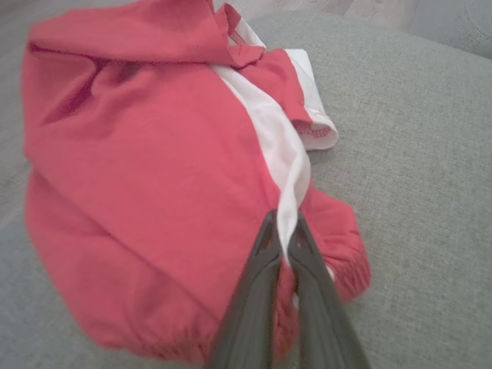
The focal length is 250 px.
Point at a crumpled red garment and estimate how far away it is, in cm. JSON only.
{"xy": [149, 169], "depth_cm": 11.4}
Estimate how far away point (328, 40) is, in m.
0.209
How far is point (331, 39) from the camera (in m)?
0.210
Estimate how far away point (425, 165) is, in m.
0.138
